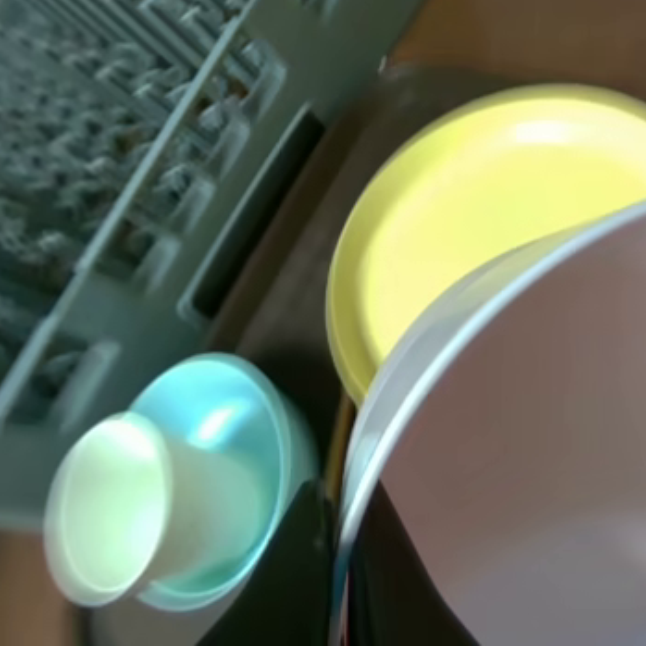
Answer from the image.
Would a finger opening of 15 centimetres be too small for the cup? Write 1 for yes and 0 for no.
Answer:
0
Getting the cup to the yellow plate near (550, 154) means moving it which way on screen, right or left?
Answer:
right
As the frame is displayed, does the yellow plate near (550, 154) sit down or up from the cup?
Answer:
up
